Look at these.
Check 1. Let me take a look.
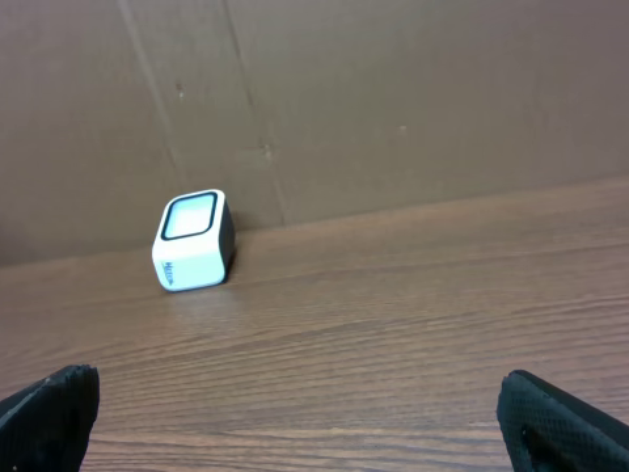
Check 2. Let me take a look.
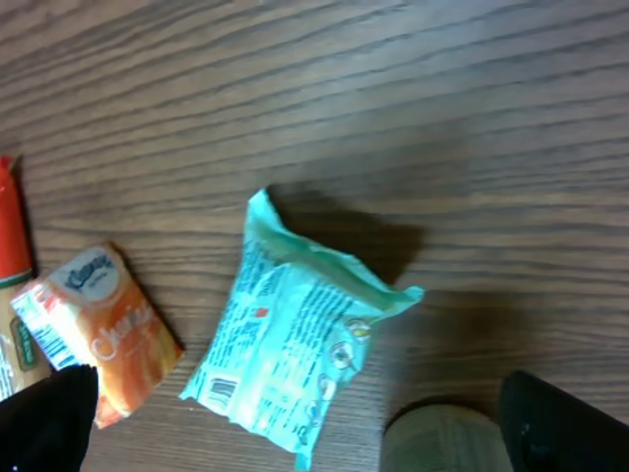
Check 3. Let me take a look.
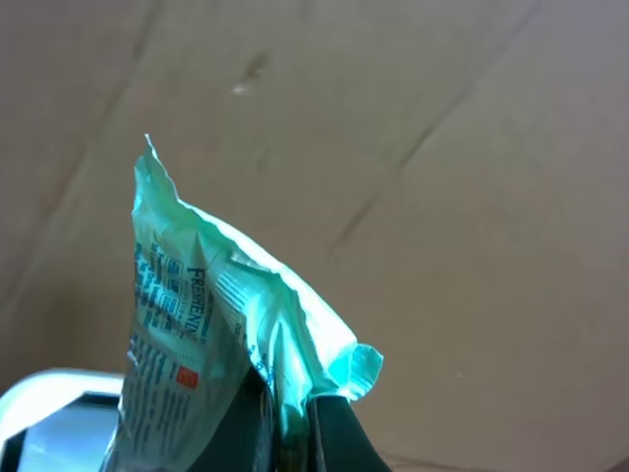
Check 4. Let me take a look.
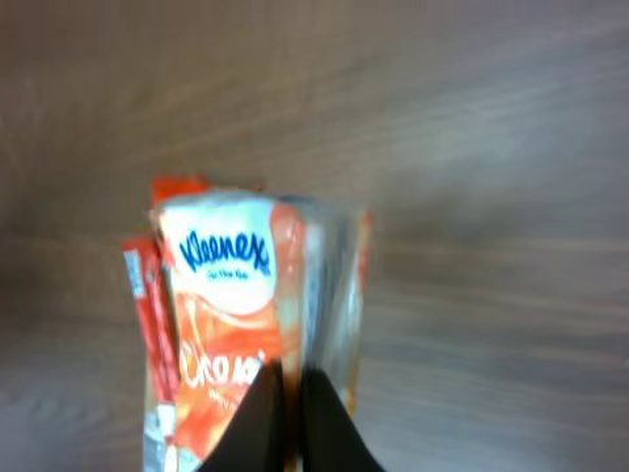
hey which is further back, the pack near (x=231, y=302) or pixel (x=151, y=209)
Pixel (x=151, y=209).
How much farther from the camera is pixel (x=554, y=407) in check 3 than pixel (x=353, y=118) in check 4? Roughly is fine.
16 cm.
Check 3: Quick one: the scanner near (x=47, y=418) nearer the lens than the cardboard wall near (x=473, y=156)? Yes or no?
Yes.
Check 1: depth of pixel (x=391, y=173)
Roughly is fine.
60 cm.
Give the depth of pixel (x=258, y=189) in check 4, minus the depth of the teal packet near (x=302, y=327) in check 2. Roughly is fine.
13 cm.
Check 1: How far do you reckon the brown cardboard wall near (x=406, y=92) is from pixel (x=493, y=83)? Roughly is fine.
10 cm.
